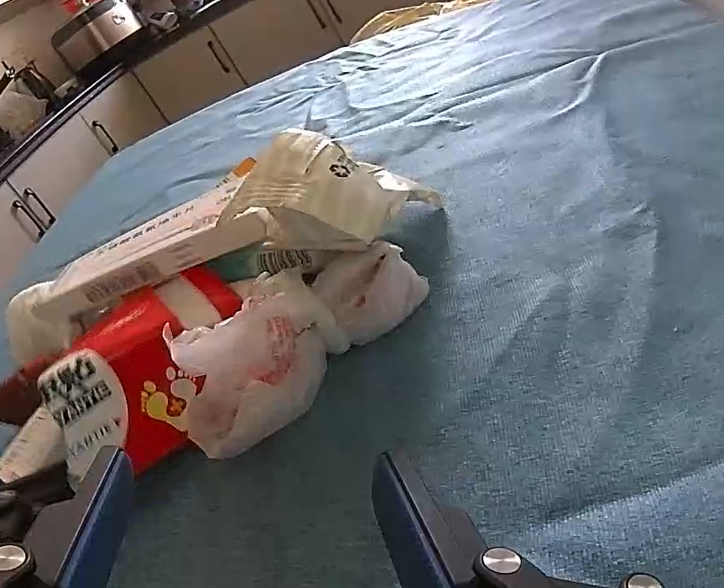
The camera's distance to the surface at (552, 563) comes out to 11.3cm.
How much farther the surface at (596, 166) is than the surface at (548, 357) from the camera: 6.2cm.
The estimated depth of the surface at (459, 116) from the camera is 31.4cm.
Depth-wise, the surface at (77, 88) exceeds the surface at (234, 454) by 137.1cm.
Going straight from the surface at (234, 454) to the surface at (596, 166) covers 20.5cm.
